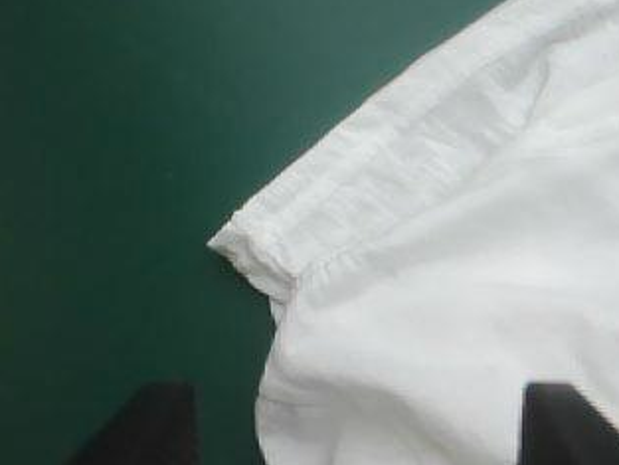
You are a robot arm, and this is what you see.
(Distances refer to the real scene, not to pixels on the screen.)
How far are the spot at [107, 236] and the spot at [600, 319] from each other?
Answer:
The estimated distance from the spot at [600, 319] to the spot at [107, 236] is 0.189 m.
How far is the spot at [497, 137] from me, looking through this camera?
Answer:
The spot at [497, 137] sits 0.363 m from the camera.
What's the z-distance of the spot at [149, 246] from the camera?
Answer:
The spot at [149, 246] lies at roughly 0.385 m from the camera.
Measure the straight-line distance from the spot at [578, 212] to the spot at [497, 137].
Answer:
The distance separating the spot at [578, 212] and the spot at [497, 137] is roughly 0.043 m.
What distance is the spot at [578, 212] from the camera at?
Answer:
The distance between the lens and the spot at [578, 212] is 0.344 m.
From where the camera stands, is the spot at [309, 390] or the spot at [107, 236] closer?
Answer:
The nearer to the camera, of the spot at [309, 390] and the spot at [107, 236], is the spot at [309, 390].
